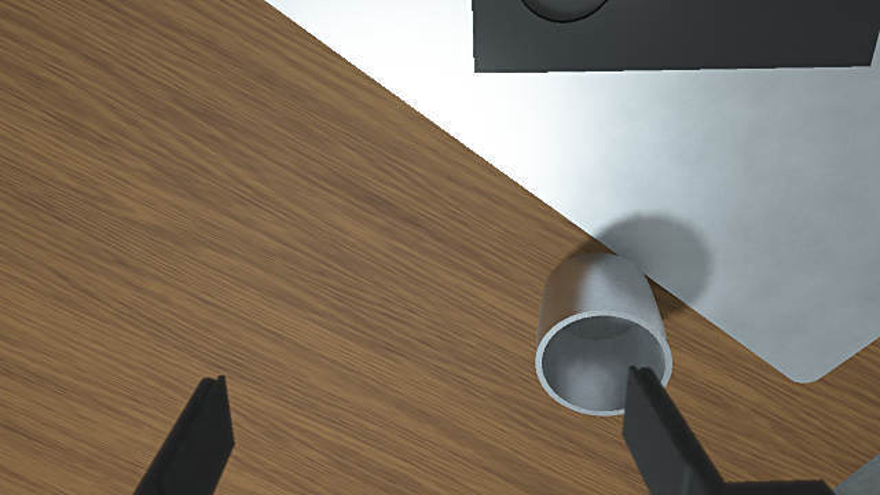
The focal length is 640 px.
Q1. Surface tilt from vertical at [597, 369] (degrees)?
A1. 2

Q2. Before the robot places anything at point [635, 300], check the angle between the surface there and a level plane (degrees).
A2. 89

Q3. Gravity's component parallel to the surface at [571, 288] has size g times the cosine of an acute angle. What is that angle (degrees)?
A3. 2

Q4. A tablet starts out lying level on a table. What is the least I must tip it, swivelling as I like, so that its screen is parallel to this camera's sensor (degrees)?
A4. 30

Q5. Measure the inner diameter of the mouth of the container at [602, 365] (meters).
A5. 0.063

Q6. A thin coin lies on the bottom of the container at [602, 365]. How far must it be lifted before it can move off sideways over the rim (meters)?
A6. 0.062

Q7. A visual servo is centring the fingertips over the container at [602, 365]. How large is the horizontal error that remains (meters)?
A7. 0.145

